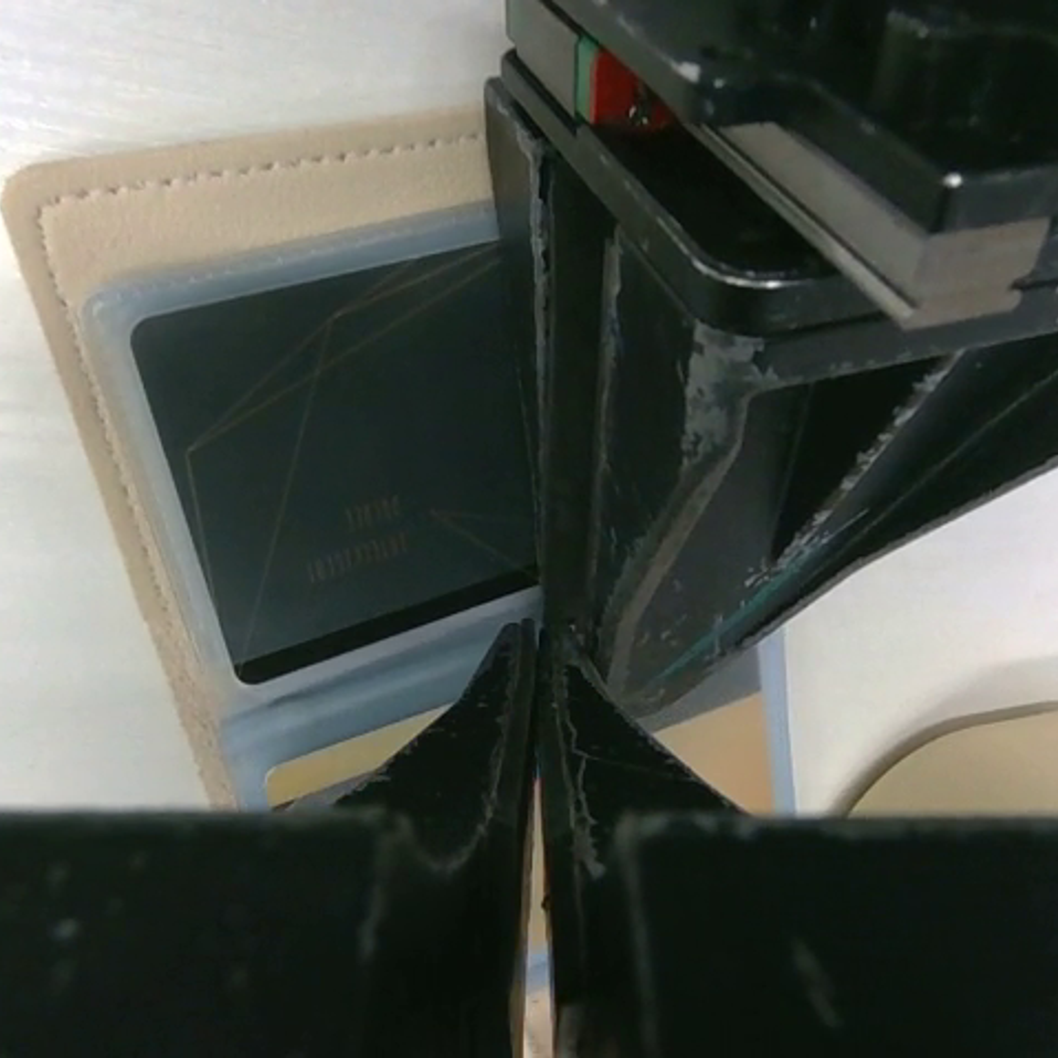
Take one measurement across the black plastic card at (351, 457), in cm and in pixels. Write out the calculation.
Real size: about 5.0 cm
Opposite edges: (310, 282), (392, 632)
Apparent size = sqrt((392 - 310)^2 + (632 - 282)^2) = 359 px
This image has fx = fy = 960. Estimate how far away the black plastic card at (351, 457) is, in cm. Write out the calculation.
Distance = focal length * real size / apparent size = 960 * 5.0 / 359 = 13.4 cm
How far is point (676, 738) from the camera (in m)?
0.165
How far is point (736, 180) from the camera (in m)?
0.078
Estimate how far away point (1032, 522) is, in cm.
19.6
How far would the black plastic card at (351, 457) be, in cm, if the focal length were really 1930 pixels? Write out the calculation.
Distance = focal length * real size / apparent size = 1930 * 5.0 / 359 = 26.9 cm
